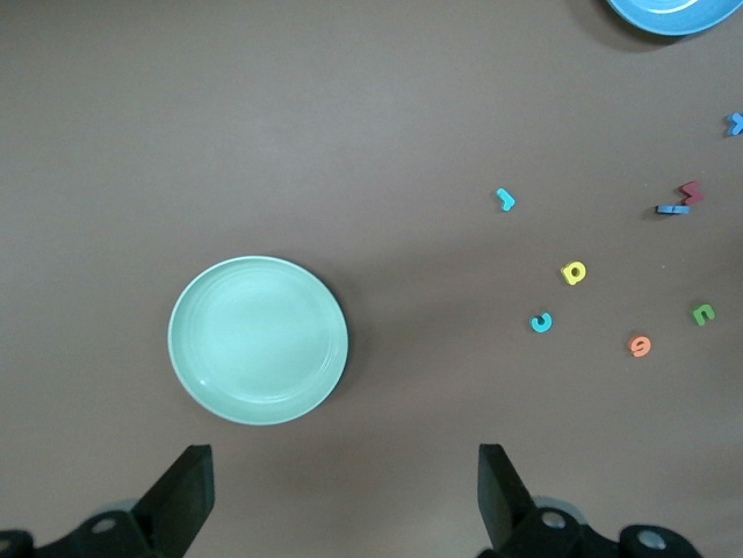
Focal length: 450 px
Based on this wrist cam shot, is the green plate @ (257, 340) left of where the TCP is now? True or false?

true

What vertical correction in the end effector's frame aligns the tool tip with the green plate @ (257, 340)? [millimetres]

down by 34

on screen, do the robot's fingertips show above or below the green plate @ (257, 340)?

below

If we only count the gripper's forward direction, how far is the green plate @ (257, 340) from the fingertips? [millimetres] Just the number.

354

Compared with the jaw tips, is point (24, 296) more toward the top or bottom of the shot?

top

